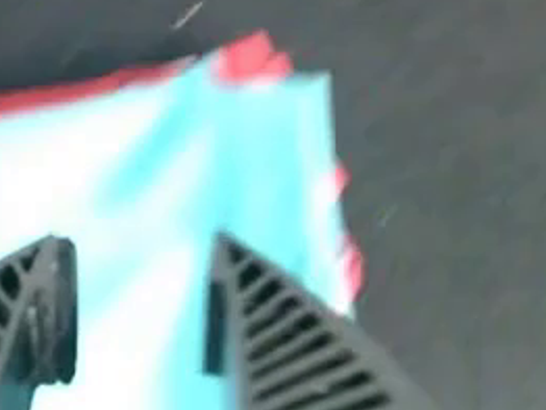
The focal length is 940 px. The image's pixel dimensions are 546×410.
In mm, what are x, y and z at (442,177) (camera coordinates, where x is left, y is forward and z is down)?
(-45, 265, -8)

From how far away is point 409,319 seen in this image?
10.00 inches

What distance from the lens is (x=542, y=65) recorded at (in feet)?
0.919

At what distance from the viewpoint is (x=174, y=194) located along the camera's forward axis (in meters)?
0.199

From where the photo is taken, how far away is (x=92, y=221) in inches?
7.59

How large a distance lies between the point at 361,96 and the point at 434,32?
0.030 meters

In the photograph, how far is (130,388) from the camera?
0.192 m

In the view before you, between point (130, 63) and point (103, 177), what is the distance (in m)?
0.062

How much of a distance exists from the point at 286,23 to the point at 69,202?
0.098 meters

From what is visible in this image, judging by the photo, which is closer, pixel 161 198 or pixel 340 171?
pixel 161 198

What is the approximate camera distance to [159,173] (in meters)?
0.198

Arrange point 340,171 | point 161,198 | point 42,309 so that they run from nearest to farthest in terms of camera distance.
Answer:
point 42,309 → point 161,198 → point 340,171

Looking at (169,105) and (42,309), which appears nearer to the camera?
(42,309)

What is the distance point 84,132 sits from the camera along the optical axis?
0.636 feet

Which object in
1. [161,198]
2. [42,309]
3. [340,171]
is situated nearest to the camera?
[42,309]

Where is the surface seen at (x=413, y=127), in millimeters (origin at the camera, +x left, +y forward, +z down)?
(-38, 266, -21)

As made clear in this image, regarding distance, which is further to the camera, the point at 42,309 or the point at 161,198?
the point at 161,198

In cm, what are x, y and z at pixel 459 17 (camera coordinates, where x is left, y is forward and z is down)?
(-5.2, 27.7, -5.3)

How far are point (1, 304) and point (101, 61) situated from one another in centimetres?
14.0

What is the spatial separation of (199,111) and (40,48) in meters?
0.063

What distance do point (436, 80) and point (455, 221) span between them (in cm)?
3.9

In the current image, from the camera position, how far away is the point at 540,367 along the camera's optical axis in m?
0.262

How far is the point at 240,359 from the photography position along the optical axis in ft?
0.346
